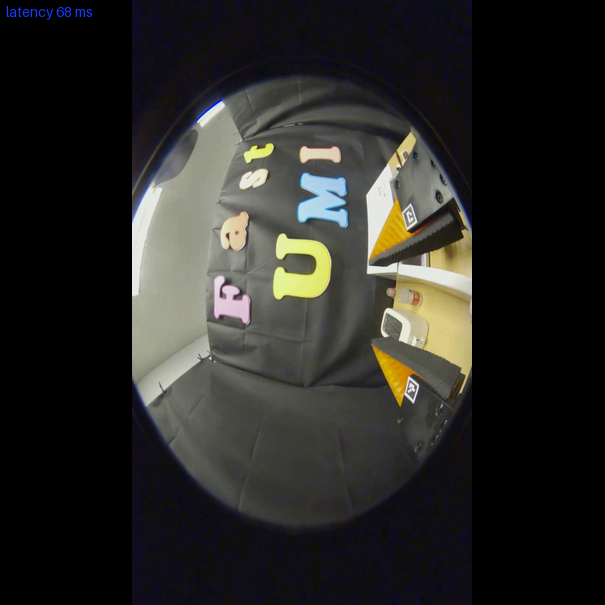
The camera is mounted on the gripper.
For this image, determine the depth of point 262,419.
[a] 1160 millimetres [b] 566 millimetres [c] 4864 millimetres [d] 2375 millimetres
b
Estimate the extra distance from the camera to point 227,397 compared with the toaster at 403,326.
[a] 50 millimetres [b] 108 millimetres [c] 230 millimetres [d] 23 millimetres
c
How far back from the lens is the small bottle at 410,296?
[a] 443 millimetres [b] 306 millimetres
a
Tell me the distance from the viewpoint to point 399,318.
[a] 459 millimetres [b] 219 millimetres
a
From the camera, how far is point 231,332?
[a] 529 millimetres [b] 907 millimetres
b
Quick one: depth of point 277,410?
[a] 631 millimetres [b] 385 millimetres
a
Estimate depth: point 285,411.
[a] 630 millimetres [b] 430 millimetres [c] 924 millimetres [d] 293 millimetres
a
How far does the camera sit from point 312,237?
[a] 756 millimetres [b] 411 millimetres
a
